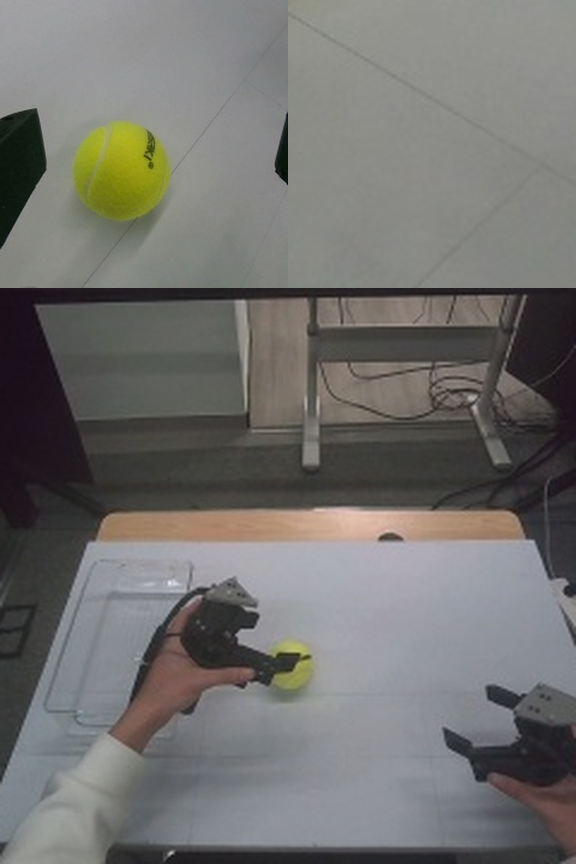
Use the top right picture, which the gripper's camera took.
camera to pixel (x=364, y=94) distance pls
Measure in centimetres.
Approx. 23.1 centimetres.
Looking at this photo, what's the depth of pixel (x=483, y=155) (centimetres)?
Approx. 20.5 centimetres.
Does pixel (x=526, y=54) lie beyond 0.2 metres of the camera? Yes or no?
Yes.
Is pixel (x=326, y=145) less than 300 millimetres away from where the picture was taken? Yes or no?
Yes.
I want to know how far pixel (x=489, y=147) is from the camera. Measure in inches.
Approx. 8.1 inches.
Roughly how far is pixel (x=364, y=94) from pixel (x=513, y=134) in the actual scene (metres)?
Approx. 0.062 metres.
